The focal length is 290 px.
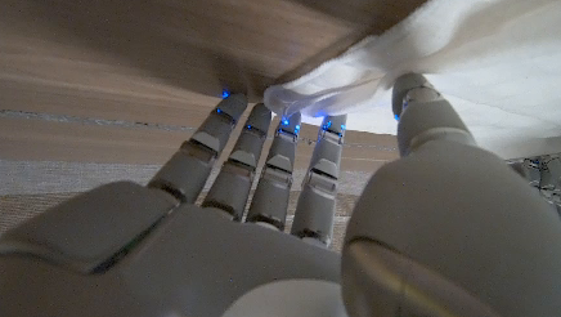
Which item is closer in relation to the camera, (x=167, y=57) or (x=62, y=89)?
(x=167, y=57)

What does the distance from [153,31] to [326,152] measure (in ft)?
0.296

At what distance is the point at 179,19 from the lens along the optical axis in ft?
0.360

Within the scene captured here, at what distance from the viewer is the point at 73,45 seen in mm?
129

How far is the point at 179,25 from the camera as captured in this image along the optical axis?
11.3 centimetres

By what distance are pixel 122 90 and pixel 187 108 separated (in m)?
0.044

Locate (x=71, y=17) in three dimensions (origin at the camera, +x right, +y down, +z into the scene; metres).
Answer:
(-0.075, -0.047, 0.109)

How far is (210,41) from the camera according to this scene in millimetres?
124

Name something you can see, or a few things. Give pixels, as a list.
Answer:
- hem [526,30]

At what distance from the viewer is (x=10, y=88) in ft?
0.573

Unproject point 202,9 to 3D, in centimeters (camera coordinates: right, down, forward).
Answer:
(-2.7, -4.9, 10.3)

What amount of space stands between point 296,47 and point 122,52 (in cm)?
7.8

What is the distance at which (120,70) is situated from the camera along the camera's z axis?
0.152 metres

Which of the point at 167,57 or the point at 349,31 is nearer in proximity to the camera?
the point at 349,31

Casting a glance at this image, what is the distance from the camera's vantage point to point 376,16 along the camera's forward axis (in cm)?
10.5

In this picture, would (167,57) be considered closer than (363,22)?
No

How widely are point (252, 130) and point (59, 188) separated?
446 millimetres

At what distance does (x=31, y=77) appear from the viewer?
6.39 inches
